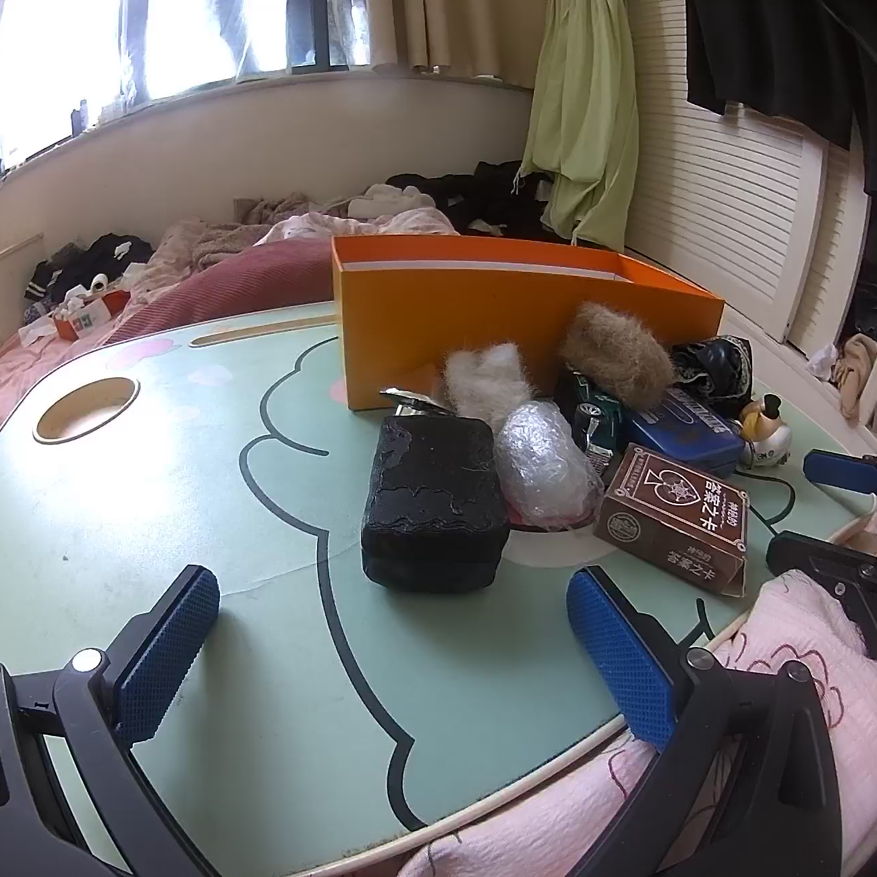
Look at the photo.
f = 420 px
- If the image were mirrored left to right before planning, on which side, right or left, would the brown card box at pixel (672, 519) appear?
[A] right
[B] left
- B
- If the arm reached for the image centre instead of the brown card box at pixel (672, 519), which way would it be off from the brown card box at pixel (672, 519), right or left?
[A] right
[B] left
- B
